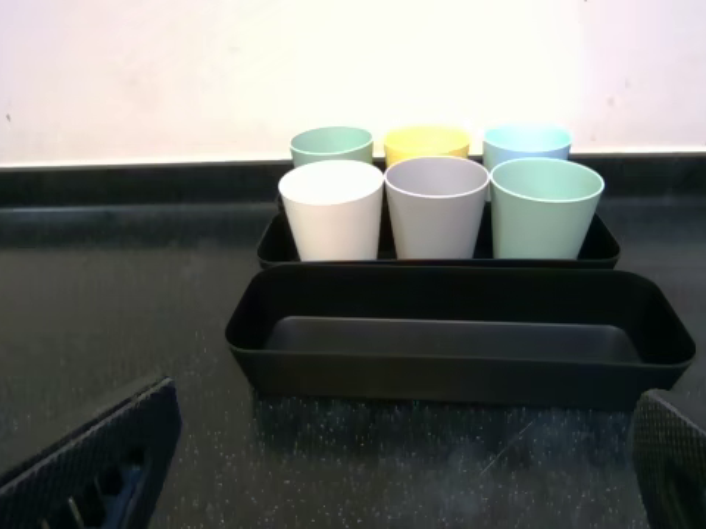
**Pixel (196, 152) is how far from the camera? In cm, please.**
Approximately 50.3 cm.

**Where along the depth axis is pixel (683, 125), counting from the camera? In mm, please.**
I'd estimate 439 mm.

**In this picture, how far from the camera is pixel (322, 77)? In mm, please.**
447 mm or so.

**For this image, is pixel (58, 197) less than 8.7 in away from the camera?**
nope

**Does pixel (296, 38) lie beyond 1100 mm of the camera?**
nope

